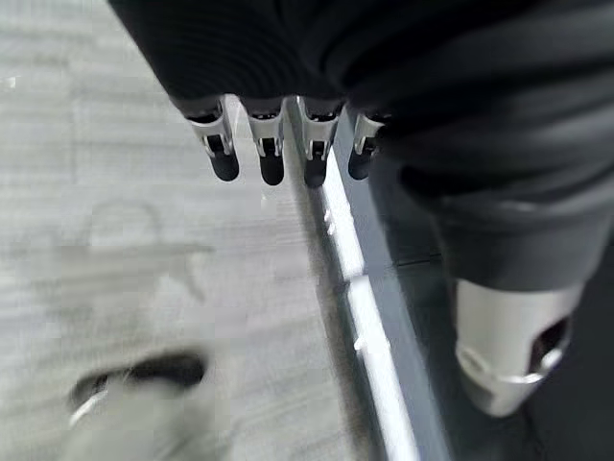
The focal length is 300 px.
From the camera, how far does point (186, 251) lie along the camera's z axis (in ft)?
1.908

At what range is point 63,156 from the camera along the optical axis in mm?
556

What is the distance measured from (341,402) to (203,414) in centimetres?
26.0

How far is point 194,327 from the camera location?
546 millimetres

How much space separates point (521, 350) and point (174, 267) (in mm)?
584

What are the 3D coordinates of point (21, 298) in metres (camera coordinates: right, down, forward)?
(-0.459, 0.079, 0.471)

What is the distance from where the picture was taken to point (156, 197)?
0.594 m

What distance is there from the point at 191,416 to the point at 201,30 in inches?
22.75

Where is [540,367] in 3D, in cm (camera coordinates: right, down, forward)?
(6.1, 3.2, 8.1)

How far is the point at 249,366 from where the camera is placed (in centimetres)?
56.1

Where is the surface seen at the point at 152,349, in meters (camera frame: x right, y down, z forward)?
(-0.275, 0.173, 0.513)

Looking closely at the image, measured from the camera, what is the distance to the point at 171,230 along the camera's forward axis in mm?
584

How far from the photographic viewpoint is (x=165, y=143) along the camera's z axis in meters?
0.636

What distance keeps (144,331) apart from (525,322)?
578mm

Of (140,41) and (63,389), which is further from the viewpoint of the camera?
(63,389)

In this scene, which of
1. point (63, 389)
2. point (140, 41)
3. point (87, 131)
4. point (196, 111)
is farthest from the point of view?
point (87, 131)

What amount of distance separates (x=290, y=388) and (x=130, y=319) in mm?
312

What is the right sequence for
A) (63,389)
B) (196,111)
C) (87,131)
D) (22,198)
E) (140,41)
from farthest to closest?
(87,131)
(22,198)
(63,389)
(196,111)
(140,41)

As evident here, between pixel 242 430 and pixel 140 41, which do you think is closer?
pixel 140 41

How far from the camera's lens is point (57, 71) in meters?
0.600

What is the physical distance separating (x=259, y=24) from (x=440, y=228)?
5.6 centimetres

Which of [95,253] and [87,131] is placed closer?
[95,253]

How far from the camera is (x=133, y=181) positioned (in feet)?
1.930
